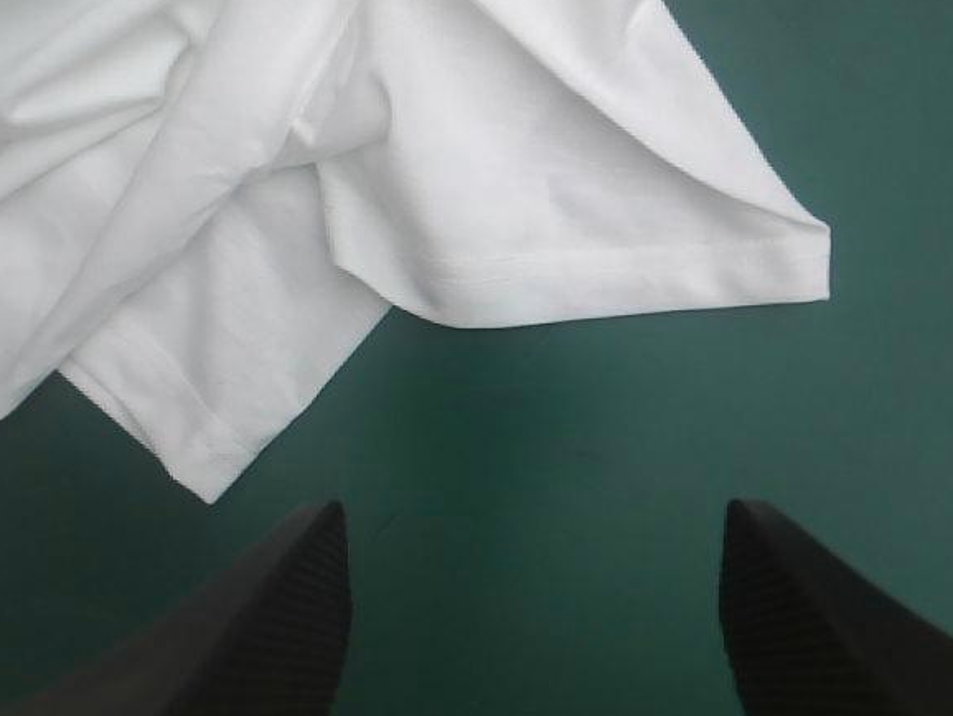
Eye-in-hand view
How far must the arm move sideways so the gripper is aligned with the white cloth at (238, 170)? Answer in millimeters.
Left 81 mm.
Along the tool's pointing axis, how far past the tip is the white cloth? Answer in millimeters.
Approx. 127 mm.
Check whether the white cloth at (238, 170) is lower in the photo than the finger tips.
No.
